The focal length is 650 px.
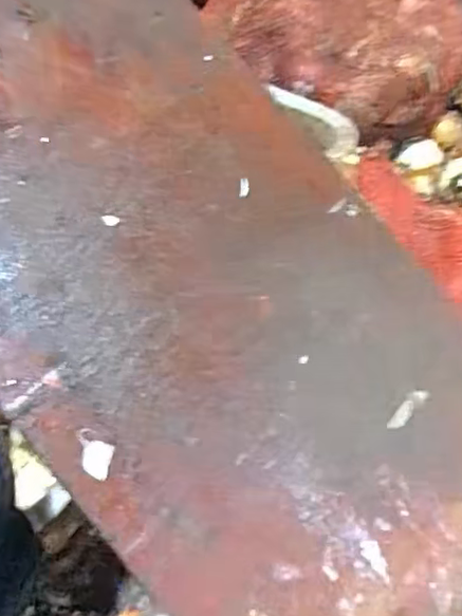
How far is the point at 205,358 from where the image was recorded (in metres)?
0.43

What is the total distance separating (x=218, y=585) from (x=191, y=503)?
0.166ft

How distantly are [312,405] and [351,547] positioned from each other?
9.4cm

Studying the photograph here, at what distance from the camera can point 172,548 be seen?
1.286ft

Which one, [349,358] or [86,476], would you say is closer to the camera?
[86,476]

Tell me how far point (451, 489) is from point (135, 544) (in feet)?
0.73

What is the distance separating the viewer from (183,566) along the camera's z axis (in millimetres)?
391

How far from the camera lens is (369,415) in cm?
45.8

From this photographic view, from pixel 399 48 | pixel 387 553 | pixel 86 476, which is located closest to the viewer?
pixel 86 476

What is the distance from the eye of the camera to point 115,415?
1.319 feet

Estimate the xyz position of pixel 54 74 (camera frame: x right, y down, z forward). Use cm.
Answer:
(-12.6, -16.5, 45.6)

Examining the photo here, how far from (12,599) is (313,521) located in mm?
196

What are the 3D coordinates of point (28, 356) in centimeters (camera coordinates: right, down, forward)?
(-12.7, 3.1, 39.9)

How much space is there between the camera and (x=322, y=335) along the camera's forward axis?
463 millimetres

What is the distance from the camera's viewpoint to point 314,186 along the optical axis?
0.50 m

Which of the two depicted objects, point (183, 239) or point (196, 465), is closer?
point (196, 465)

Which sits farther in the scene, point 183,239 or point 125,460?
point 183,239

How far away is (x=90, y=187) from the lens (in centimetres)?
44.1

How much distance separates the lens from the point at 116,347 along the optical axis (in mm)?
415

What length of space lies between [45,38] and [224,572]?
381mm

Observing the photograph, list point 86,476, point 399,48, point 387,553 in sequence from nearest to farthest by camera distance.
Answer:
point 86,476
point 387,553
point 399,48

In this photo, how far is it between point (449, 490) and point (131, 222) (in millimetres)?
285

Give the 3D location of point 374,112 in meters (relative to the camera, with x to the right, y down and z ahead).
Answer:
(0.193, -0.266, 0.915)
